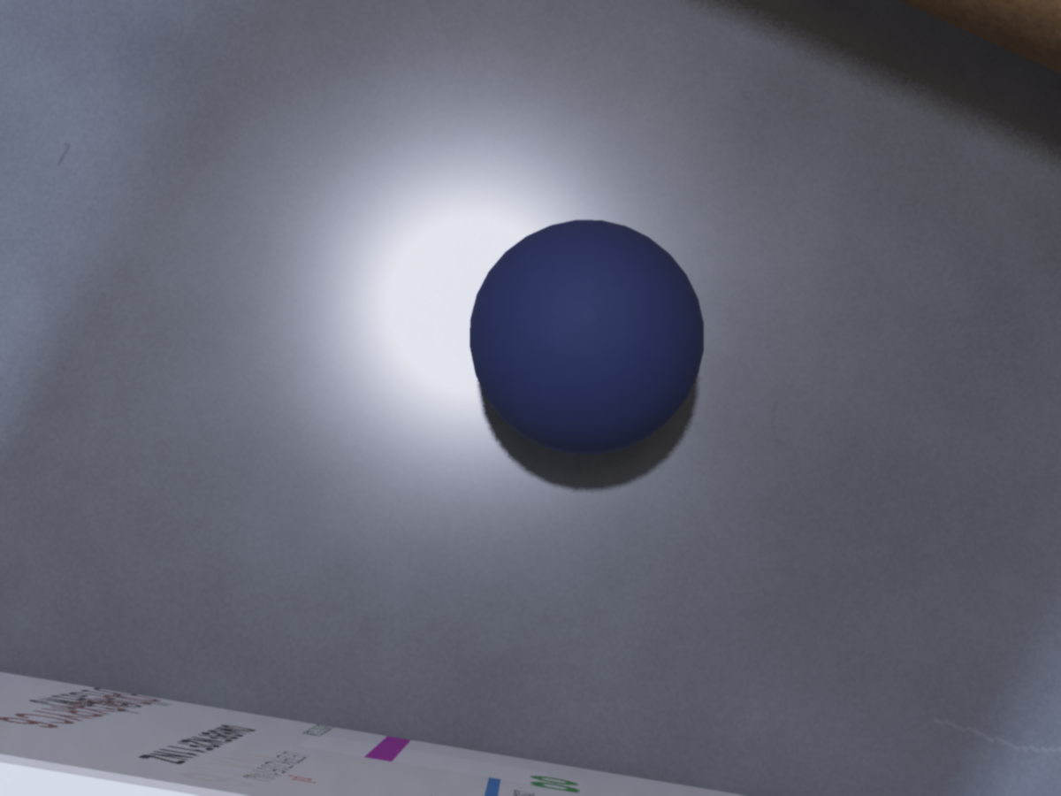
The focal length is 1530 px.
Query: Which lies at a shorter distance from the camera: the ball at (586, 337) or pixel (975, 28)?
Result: The ball at (586, 337).
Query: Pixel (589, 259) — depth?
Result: 24.3 cm.
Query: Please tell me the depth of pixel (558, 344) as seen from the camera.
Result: 24.0 cm.
